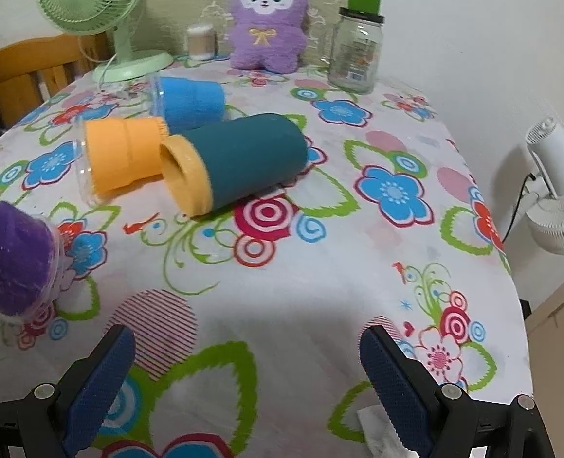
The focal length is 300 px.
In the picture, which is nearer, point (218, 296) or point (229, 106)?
point (218, 296)

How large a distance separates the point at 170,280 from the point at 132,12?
66.1 centimetres

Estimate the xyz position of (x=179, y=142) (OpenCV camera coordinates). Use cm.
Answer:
(-6.9, -6.0, 19.1)

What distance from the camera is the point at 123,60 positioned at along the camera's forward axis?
46.6 centimetres

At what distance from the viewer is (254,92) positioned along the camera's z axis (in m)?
0.406

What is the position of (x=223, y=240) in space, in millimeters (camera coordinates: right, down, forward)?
(-42, 8, 209)

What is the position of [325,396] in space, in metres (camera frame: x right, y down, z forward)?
(0.026, 0.089, 0.142)

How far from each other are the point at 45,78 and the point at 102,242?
76.7cm

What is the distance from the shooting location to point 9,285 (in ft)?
0.356

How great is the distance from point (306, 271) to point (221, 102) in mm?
204

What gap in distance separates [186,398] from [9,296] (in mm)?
116

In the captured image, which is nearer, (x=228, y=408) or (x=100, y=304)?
(x=228, y=408)

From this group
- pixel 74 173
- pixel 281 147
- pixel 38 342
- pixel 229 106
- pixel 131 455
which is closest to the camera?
pixel 131 455

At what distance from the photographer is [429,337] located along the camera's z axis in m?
0.171

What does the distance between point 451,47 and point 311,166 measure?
1.601 ft

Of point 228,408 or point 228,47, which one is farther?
point 228,47

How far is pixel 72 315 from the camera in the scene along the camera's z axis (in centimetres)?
15.3

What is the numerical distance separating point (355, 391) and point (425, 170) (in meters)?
0.256

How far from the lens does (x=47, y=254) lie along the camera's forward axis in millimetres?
132

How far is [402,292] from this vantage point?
19.3cm

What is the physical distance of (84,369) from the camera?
6.9 centimetres

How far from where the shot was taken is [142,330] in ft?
0.512

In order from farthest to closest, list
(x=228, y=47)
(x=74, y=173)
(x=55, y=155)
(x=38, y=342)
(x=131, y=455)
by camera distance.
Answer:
1. (x=228, y=47)
2. (x=55, y=155)
3. (x=74, y=173)
4. (x=38, y=342)
5. (x=131, y=455)
